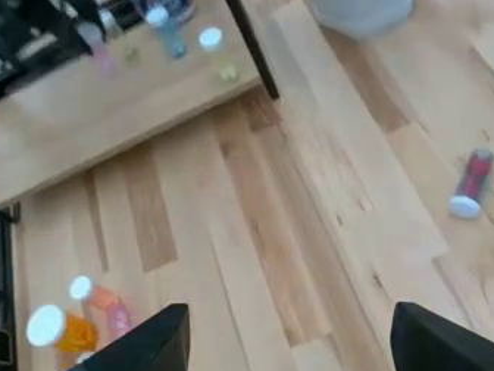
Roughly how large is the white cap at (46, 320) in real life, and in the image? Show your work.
Actual size ≈ 4.2 cm
Opposite edges: (46, 305), (46, 345)
Size in pixels = 345 - 305 = 40 px
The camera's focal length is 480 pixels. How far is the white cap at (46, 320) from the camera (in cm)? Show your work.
Depth = focal length × actual size / size in pixels = 480 × 4.2 / 40 = 50.4 cm
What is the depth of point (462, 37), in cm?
53.3
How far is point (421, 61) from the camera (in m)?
0.540
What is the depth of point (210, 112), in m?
0.623
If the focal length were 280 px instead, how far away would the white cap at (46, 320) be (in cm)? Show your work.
Depth = focal length × actual size / size in pixels = 280 × 4.2 / 40 = 29.4 cm
